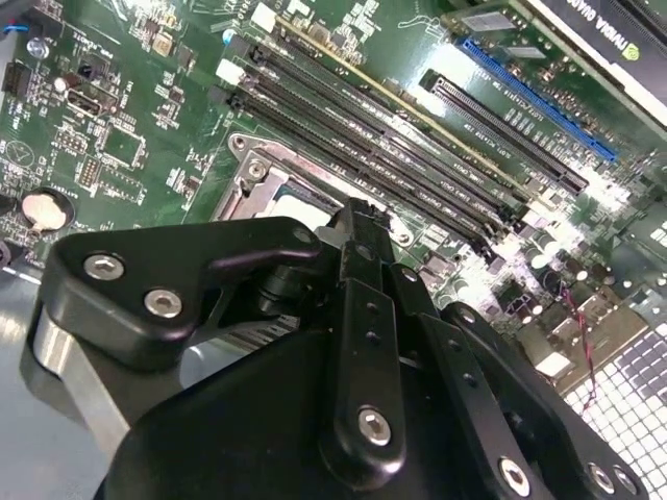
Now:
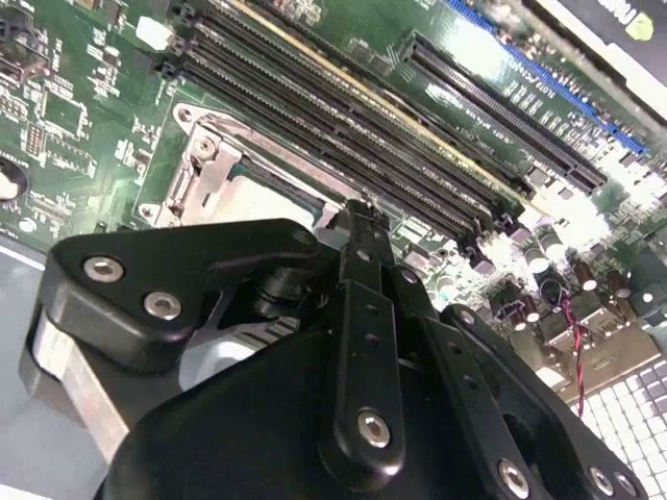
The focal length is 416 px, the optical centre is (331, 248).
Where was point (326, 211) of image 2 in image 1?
hidden
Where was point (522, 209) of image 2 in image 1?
[524, 212]
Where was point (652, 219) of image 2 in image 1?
[623, 216]
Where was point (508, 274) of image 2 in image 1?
[512, 274]
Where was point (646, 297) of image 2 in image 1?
[626, 283]
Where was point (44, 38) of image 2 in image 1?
[117, 80]
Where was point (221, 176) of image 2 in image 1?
[268, 197]
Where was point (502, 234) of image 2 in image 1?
[511, 234]
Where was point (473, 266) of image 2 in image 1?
[488, 264]
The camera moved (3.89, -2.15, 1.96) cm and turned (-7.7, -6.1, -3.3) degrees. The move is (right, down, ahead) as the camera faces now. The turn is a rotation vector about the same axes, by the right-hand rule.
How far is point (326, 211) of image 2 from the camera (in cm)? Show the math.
Match in image 1: hidden, so can't triangulate
Depth ~ 17.7 cm
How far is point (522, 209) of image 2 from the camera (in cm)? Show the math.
Match in image 1: (524, 212)
Lens distortion: small
With the camera's turn undone = (524, 212) rotated by (7.7, 6.1, 3.3) degrees = (589, 164)
Disparity in x = 589 - 522 = 67 px
Pixels from centre = 589 - 331 = 258 px
Depth = (focal length * move right - pixels from centre * move ahead) / disparity = (416 * 3.89 - 258 * 1.96) / 67 = (1618.24 - 505.68) / 67 = 1112.56 / 67 = 16.6 cm
